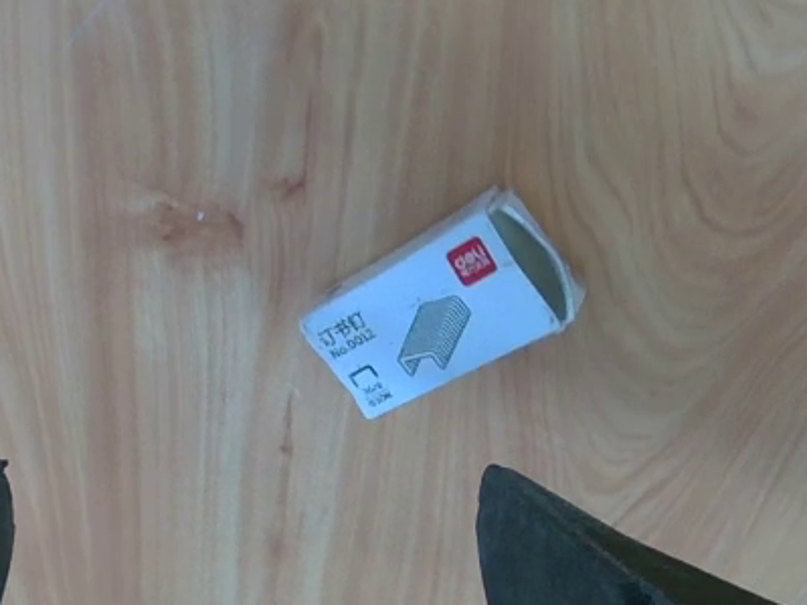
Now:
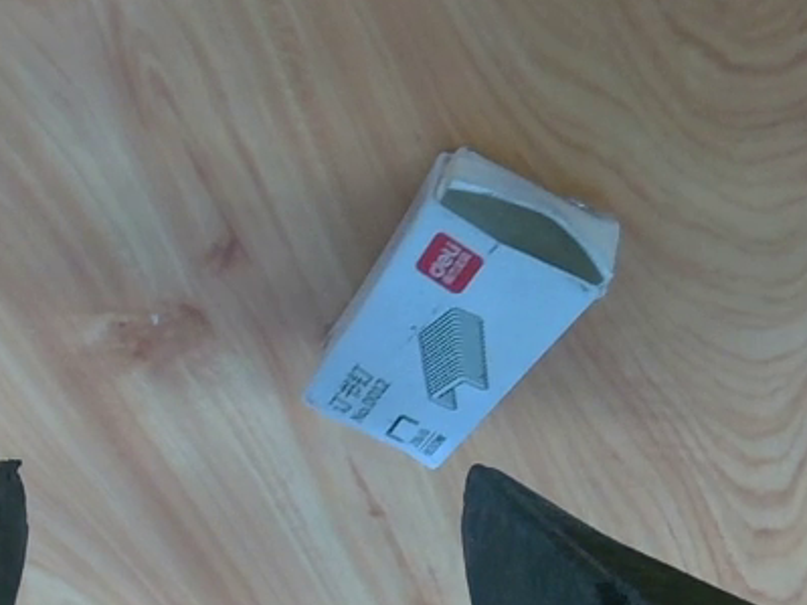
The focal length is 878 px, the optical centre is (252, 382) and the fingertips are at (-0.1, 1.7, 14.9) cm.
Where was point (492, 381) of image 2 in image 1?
[450, 364]
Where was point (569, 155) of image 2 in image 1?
[575, 229]
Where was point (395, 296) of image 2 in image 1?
[417, 270]
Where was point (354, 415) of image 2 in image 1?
[333, 351]
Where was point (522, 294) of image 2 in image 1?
[509, 306]
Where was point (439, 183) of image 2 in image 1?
[492, 203]
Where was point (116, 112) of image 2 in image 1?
[270, 44]
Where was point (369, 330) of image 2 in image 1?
[383, 288]
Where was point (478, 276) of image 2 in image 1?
[487, 279]
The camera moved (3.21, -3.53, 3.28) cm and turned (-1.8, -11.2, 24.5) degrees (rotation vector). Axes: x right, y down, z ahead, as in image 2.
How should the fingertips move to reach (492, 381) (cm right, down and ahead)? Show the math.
In image 1: (450, 364)
Lens distortion: small
With the camera's turn undone = (450, 364) rotated by (1.8, 11.2, -24.5) degrees = (603, 211)
Disparity in y = 211 - 381 = -170 px
Pixels from centre = 211 - 382 = -171 px
Depth = (focal length * move down - pixels from centre * move ahead) / disparity = (878 * (-3.53) - (-171) * 3.28) / (-170) = (-3099.34 - (-560.88)) / (-170) = -2538.46 / (-170) = 14.9 cm
Right of the camera = (x - centre x) * depth / focal length = (492 - 252) * 14.9 / 878 = 4.1 cm
Down from the camera = (y - centre y) * depth / focal length = (381 - 382) * 14.9 / 878 = 0.0 cm
From the fingertips = (right, down, depth) - fingertips = (4.1, 0.0, 14.9) - (-0.1, 1.7, 14.9) = (4.2, -1.7, 0.0) cm
Would the fingertips close on that exact spot? maybe
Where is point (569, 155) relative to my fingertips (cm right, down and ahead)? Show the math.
In image 1: (575, 229)
Lens distortion: small
With the camera's turn undone = (575, 229) rotated by (1.8, 11.2, -24.5) degrees = (674, 15)
Disparity in y = 15 - 155 = -140 px
Pixels from centre = 15 - 382 = -367 px
Depth = (focal length * move down - pixels from centre * move ahead) / disparity = (878 * (-3.53) - (-367) * 3.28) / (-140) = (-3099.34 - (-1203.76)) / (-140) = -1895.58 / (-140) = 13.5 cm
Right of the camera = (x - centre x) * depth / focal length = (569 - 252) * 13.5 / 878 = 4.9 cm
Down from the camera = (y - centre y) * depth / focal length = (155 - 382) * 13.5 / 878 = -3.5 cm
From the fingertips = (right, down, depth) - fingertips = (4.9, -3.5, 13.5) - (-0.1, 1.7, 14.9) = (5.0, -5.2, -1.4) cm
Would the fingertips close on that exact spot? no
